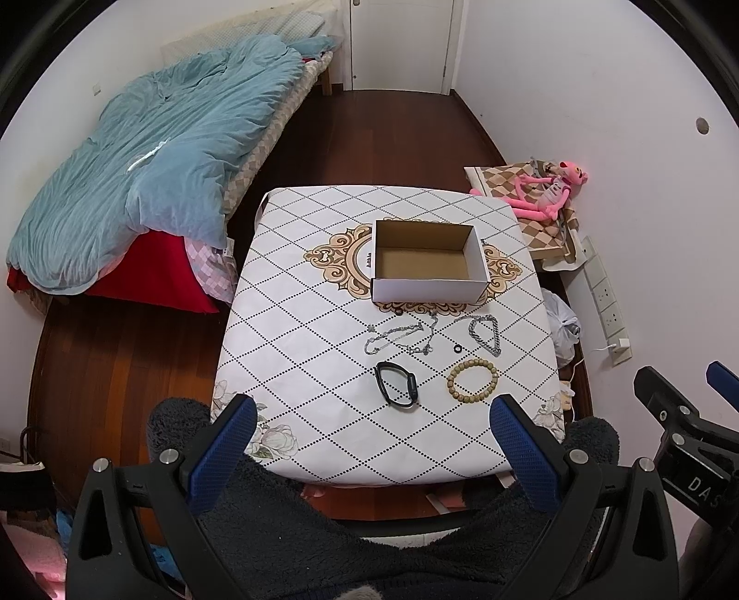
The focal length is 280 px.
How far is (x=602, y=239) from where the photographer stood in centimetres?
67.4

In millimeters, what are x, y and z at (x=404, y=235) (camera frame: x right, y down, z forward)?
(59, -139, 490)

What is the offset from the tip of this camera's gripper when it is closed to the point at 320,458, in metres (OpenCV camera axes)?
(-0.071, 0.167, 0.227)

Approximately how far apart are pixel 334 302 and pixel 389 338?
111 millimetres

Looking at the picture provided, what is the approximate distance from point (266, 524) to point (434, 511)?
1.972 feet

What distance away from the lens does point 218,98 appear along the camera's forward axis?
675 mm

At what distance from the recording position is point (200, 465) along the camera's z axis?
63 mm

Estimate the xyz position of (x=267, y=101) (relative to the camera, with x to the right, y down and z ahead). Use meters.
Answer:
(-0.351, -0.717, 0.714)

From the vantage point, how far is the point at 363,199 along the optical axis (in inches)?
22.96

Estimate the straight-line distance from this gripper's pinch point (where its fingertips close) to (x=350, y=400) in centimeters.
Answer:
28.3

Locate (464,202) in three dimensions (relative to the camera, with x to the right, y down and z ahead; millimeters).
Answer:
(212, -253, 588)

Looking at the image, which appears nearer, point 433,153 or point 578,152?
point 578,152

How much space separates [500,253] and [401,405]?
362 mm

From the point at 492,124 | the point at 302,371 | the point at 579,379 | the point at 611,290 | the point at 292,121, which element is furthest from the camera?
the point at 292,121

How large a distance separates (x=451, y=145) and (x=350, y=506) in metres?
1.871

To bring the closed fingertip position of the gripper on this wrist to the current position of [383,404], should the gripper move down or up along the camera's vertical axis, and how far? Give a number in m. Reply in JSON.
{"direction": "down", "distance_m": 0.096}

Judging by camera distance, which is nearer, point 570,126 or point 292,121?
point 570,126

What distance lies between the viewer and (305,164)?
135.1cm

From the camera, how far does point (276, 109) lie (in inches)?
31.09

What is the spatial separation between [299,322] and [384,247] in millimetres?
207

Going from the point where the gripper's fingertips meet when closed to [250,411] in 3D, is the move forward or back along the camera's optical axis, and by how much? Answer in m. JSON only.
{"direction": "back", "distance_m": 0.029}

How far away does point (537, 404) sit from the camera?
15.31 inches

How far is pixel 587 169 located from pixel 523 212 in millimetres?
313

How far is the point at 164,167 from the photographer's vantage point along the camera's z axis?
0.432m

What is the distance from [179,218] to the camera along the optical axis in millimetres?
466

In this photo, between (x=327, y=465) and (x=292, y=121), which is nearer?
(x=327, y=465)

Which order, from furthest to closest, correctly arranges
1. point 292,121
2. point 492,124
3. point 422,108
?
point 422,108 > point 292,121 > point 492,124
